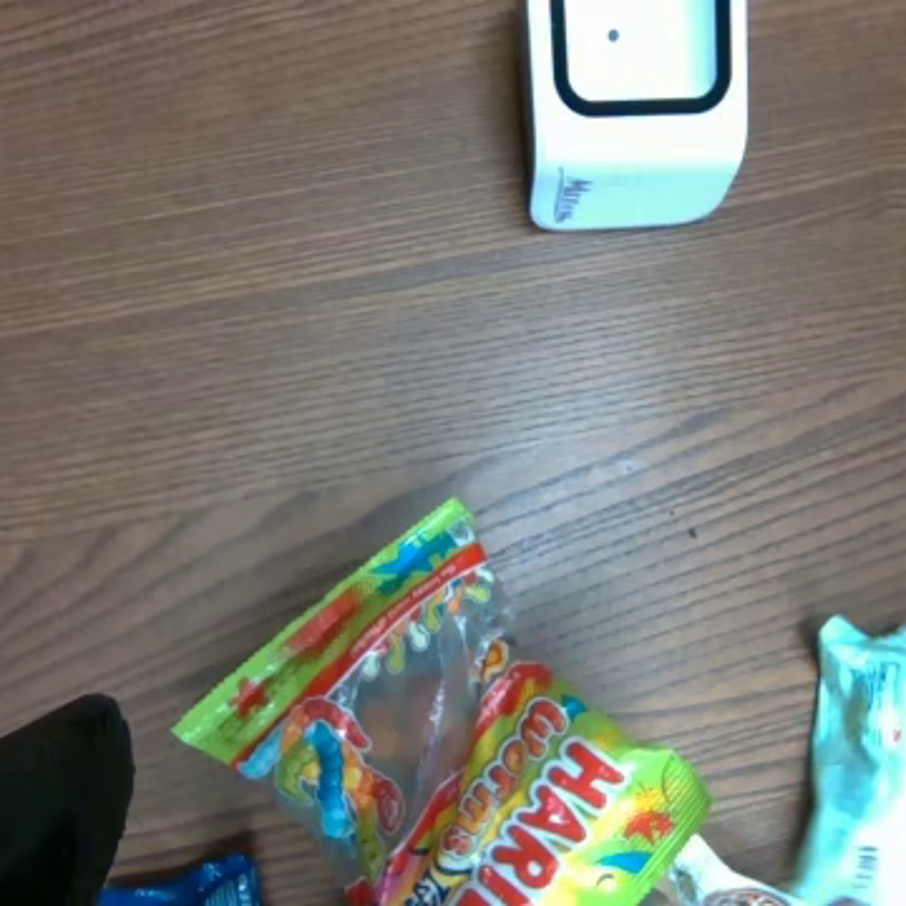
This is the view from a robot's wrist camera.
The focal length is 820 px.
### How far should I advance the hand so its fingertips are level with the Haribo bag @ 481,796?
[A] 3.8 in
[B] 5.5 in
B

### left or right to line up w/ the white barcode scanner @ 637,61?
[A] left
[B] right
B

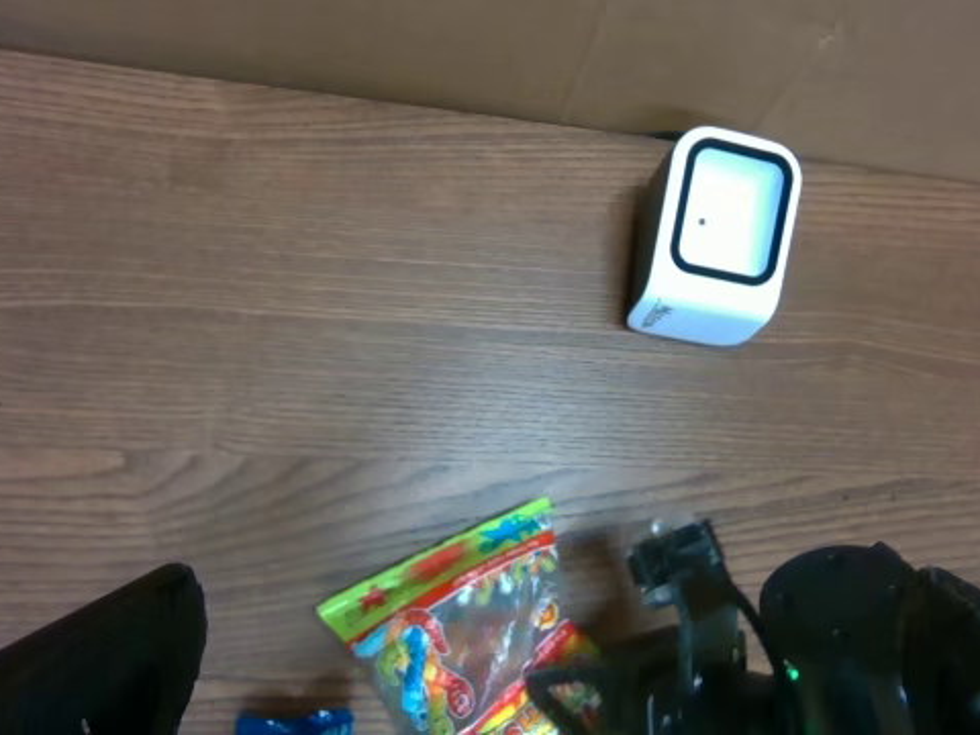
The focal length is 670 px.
### How far should I advance the hand so its fingertips are level with the white barcode scanner @ 725,184?
[A] 7.5 in
[B] 14.0 in
[C] 4.0 in
[D] 2.1 in
B

### left or right to line up w/ the white barcode scanner @ 725,184?
[A] right
[B] left
A

